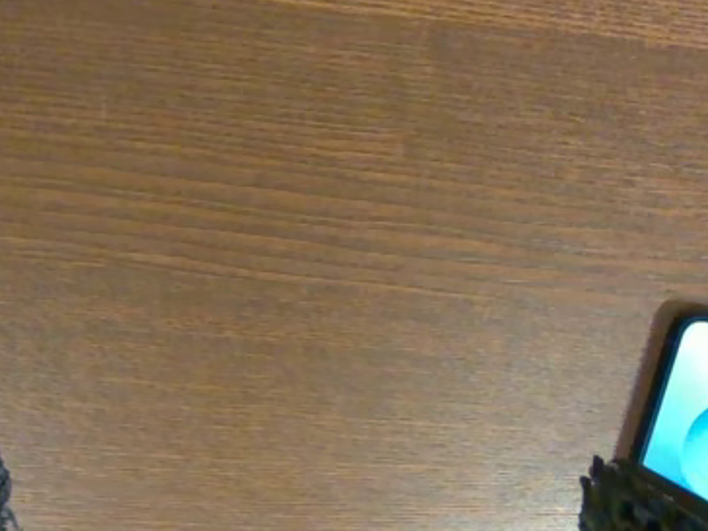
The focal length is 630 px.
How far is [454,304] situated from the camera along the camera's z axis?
0.847ft

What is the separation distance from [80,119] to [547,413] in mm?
220

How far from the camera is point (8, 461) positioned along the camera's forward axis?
0.792 feet

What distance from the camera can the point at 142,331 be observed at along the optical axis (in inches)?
9.57

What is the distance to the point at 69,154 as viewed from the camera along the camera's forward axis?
23.2 cm

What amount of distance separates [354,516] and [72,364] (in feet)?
0.427

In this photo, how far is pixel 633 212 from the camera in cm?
26.4

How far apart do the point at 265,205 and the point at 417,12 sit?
0.094 meters

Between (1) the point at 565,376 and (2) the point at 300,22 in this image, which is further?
(1) the point at 565,376

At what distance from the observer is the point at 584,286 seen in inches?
10.41

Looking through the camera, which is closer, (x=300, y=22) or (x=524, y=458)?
(x=300, y=22)

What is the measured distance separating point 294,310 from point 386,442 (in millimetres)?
67

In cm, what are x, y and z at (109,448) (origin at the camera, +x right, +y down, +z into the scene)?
(-9.8, 7.3, 24.6)

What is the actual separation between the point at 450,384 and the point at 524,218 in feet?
0.240

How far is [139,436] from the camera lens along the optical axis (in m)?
0.247

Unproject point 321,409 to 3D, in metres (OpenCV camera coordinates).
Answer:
(-0.013, 0.058, 0.256)

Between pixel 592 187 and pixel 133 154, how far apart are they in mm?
181

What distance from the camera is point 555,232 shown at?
0.854ft

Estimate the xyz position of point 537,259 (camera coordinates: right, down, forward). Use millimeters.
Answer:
(73, -2, 261)

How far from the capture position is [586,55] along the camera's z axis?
0.833 ft

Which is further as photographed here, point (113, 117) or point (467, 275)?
point (467, 275)
